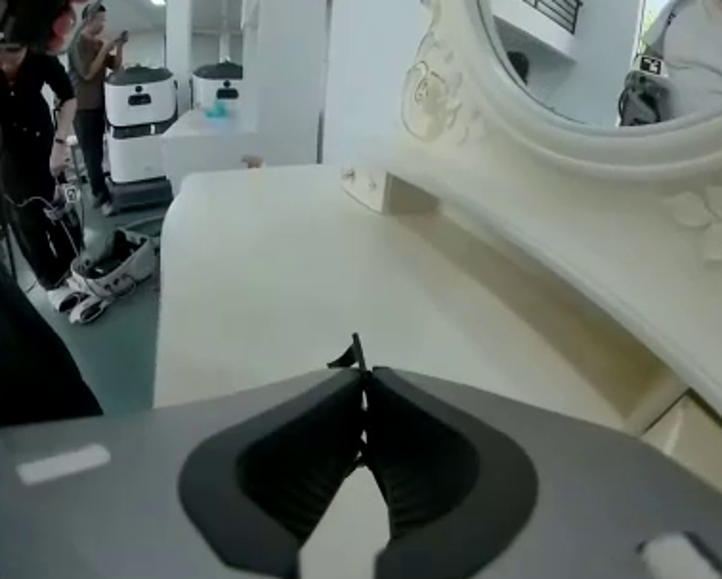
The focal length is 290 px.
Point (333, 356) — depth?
~25.4cm
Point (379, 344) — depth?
~26.5cm
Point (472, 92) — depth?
~33.5cm
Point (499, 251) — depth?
~39.5cm
